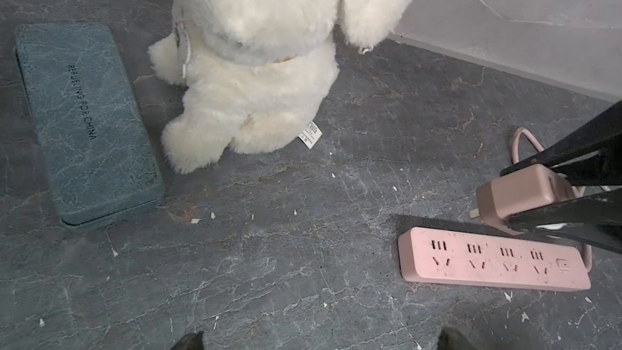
Drag the blue-grey case @ (104, 175) horizontally toward the nearest side edge of the frame. Which of its sides is at the front, left or right?
left
To make the centring error on the pink power strip worse, should the camera be rotated right or left?
left
